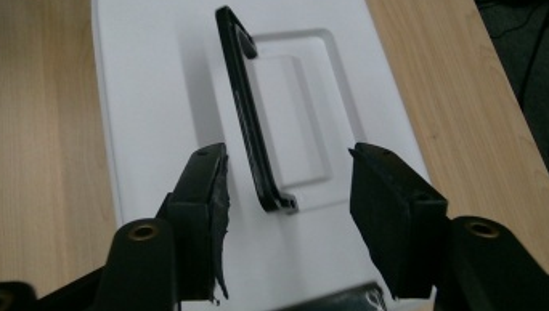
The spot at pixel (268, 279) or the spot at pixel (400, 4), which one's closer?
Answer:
spot at pixel (268, 279)
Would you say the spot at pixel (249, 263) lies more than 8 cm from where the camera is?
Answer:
Yes.
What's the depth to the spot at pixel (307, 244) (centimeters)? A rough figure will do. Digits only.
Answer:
17
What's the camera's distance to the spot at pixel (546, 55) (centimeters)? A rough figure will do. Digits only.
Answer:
127
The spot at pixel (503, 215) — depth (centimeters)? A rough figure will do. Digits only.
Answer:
39
